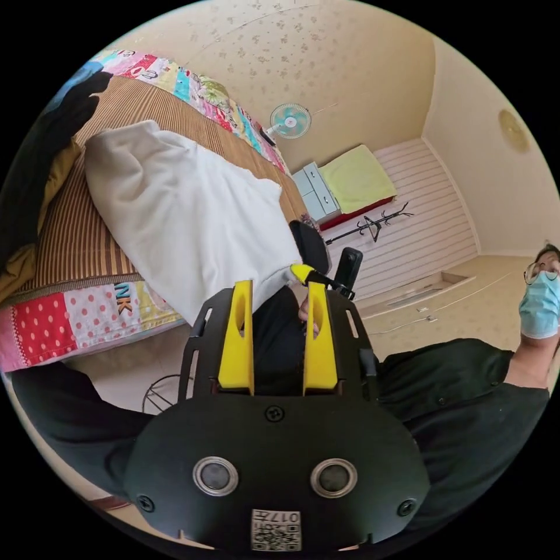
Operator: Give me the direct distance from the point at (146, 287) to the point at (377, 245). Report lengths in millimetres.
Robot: 3995
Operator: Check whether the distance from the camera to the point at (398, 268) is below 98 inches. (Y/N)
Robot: N
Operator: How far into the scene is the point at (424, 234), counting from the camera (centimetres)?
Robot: 272.6
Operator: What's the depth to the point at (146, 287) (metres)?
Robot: 0.304
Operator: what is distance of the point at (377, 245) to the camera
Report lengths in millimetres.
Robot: 3298
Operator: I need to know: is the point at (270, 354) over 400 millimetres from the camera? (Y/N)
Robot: Y
